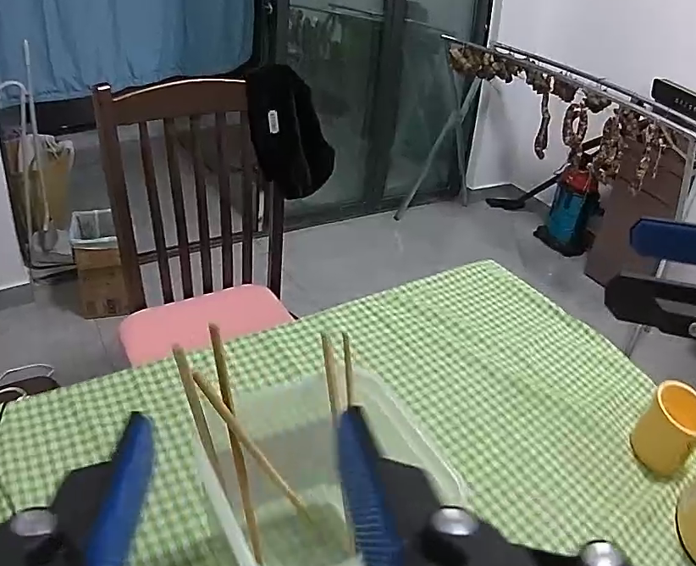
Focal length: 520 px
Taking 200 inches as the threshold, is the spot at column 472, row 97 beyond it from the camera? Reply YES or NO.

NO.

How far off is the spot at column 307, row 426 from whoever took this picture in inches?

15.5 inches.

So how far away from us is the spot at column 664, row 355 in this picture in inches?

80.8 inches.

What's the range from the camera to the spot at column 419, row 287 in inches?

32.6 inches.

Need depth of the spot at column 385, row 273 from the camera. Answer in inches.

90.0 inches.

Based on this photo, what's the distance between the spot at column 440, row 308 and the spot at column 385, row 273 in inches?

59.0 inches.

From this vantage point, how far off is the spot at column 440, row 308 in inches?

31.0 inches.

